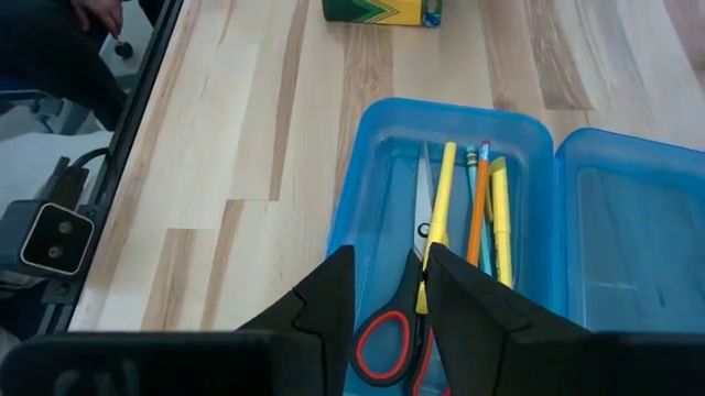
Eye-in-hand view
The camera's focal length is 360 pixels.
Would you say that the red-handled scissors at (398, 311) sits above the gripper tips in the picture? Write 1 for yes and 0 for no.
0

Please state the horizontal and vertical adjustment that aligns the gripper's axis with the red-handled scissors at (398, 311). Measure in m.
0.016 to the right, 0.092 down

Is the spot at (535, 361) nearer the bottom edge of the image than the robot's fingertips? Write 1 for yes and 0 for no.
1

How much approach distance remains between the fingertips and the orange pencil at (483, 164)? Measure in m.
0.172

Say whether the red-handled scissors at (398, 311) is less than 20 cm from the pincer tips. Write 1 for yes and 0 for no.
1

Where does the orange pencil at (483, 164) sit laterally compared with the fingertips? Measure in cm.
8.6 to the right

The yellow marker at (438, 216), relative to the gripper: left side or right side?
right

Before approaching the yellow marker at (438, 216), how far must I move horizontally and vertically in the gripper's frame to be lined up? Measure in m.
0.048 to the right, 0.045 down

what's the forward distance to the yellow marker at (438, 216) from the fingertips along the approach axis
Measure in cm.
14.0

